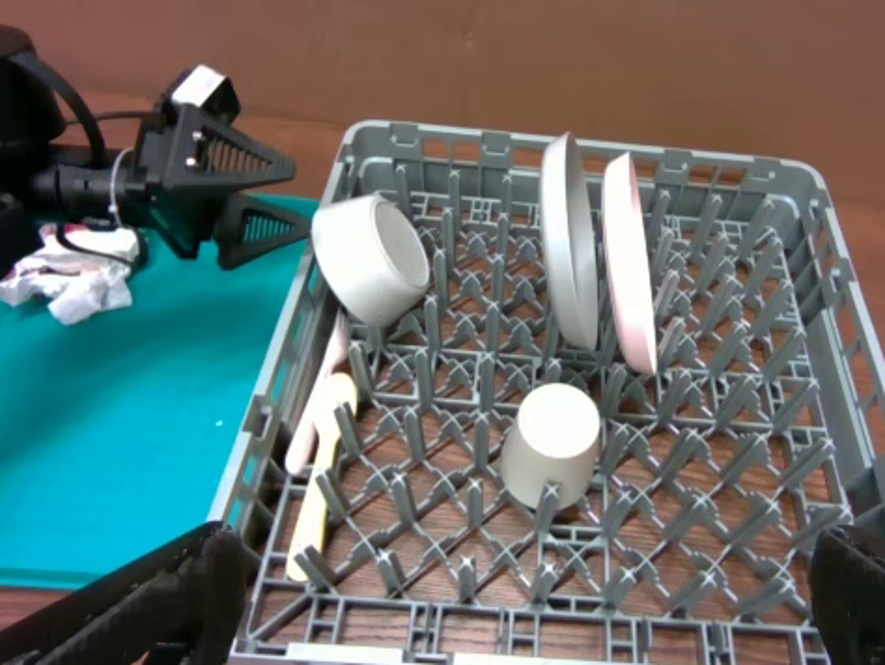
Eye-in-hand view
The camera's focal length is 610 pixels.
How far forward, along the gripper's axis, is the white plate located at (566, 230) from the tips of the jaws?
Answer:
34.8 cm.
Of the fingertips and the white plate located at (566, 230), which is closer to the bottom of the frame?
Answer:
The fingertips.
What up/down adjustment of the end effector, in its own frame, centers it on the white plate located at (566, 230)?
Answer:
Down by 4.0 cm.
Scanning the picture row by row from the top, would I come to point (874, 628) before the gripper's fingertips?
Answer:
No.
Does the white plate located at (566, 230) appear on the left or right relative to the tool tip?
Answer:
Right.
